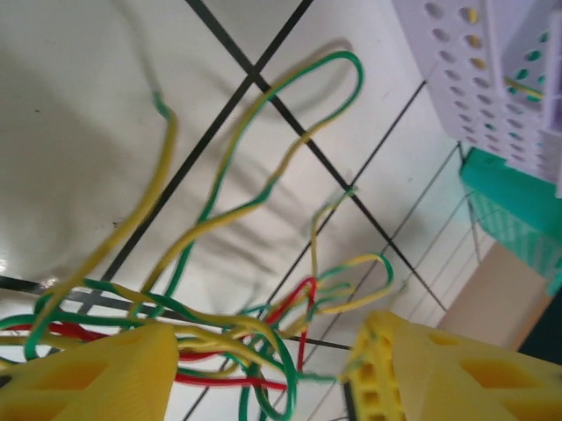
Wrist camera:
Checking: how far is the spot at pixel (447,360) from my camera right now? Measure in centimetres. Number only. 7.0
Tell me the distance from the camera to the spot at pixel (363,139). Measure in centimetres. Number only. 19.1
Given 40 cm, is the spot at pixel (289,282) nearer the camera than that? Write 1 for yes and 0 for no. 1
